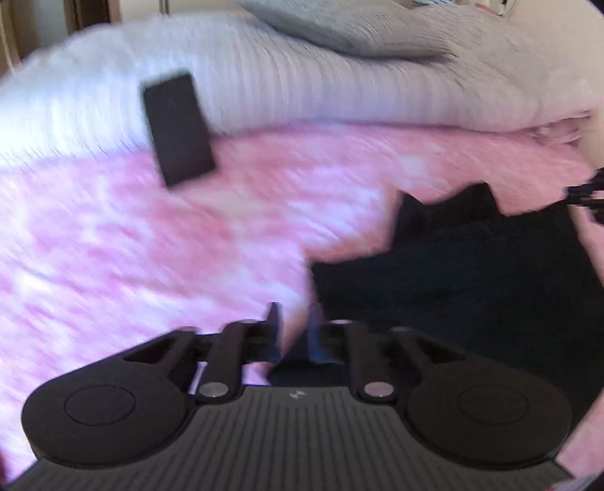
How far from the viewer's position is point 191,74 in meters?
0.32

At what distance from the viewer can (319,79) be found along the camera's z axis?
1.128 ft

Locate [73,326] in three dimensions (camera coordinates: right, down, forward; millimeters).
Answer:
(-226, 82, 209)

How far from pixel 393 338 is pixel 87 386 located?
0.09 m

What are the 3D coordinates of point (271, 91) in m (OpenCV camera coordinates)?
(-0.036, -0.207, 0.344)

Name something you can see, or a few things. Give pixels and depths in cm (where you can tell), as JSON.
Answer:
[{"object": "pink bedspread", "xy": [170, 246], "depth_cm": 27.6}, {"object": "white ribbed blanket", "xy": [302, 87], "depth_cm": 34.5}, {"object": "black garment", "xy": [471, 272]}, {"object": "grey pillow", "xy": [377, 30], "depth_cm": 37.3}]

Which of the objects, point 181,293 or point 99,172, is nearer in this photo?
point 181,293

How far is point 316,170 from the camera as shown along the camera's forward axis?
0.34m

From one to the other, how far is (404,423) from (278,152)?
354 mm

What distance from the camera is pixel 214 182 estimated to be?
0.33 meters

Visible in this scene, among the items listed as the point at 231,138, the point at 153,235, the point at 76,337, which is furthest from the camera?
the point at 231,138

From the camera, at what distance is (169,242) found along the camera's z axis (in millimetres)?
278

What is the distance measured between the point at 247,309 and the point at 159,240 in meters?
0.13

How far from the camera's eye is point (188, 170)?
1.057 ft

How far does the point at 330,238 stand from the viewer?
0.29 m

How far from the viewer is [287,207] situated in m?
0.32

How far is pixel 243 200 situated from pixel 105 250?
17.1 centimetres

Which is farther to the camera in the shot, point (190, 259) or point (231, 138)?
point (231, 138)
